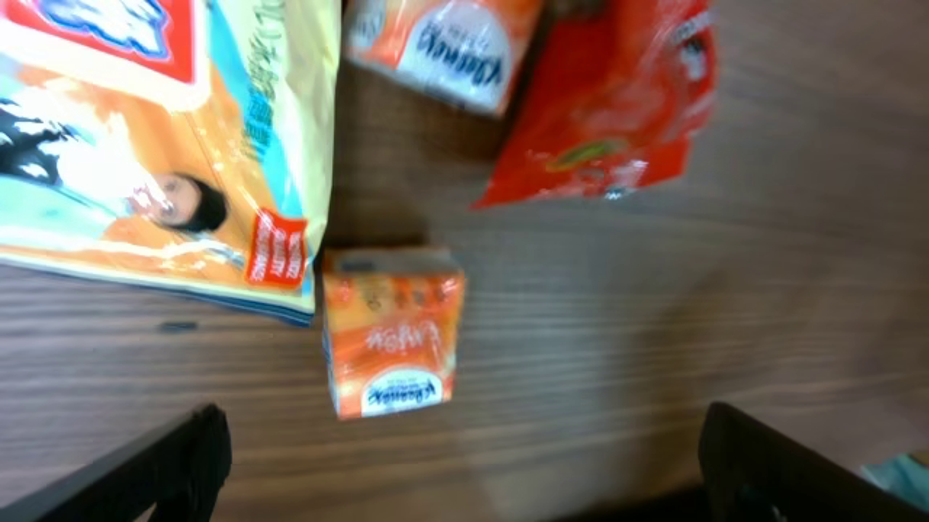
Input: Which lateral direction should the end effector move to line up with the red packet @ (617, 103)?
Output: Right.
Input: I need the orange packet @ (446, 45) at the red packet @ (617, 103). Do I move it left or right in the picture?
Output: Right.
Input: If the red packet @ (617, 103) stays put, which way does the orange carton @ (395, 289) go to reach it, right or left?
Output: Right.
